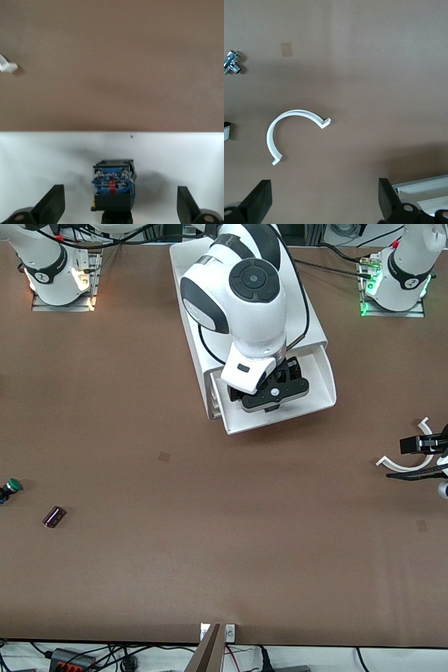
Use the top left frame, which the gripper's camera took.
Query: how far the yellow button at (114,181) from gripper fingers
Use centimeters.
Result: 2.2
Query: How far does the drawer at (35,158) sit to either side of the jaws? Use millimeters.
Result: left 109
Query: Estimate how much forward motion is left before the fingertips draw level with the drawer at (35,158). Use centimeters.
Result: 6.9
